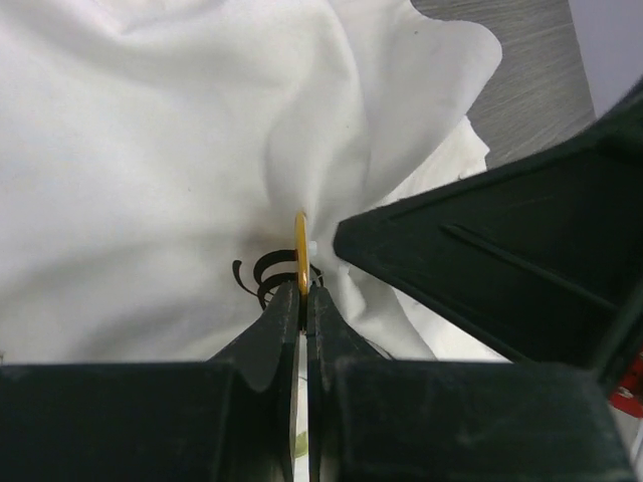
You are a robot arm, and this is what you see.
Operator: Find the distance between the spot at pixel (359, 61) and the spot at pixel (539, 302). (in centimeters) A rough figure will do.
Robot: It's about 14 cm.
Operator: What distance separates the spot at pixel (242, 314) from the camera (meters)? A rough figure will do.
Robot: That's 0.16 m.
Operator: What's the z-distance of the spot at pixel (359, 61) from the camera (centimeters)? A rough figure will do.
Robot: 21 cm.
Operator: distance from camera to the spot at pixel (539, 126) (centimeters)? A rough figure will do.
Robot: Looks like 34 cm.
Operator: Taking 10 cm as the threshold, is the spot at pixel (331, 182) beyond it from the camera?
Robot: Yes
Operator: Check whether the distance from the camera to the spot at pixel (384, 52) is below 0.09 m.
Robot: No
